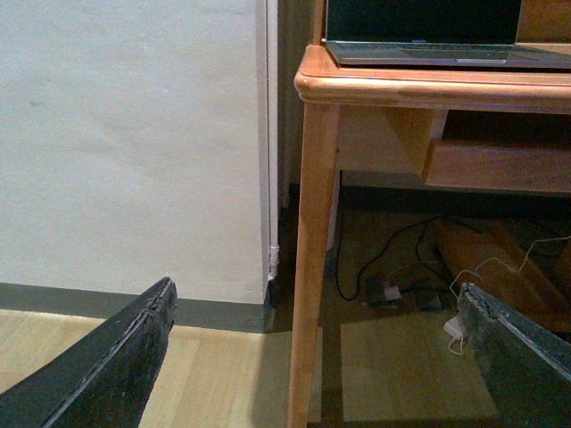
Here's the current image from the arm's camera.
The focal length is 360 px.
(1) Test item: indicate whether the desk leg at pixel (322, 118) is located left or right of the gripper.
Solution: right
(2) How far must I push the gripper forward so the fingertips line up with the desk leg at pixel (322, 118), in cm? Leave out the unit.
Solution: 29.6
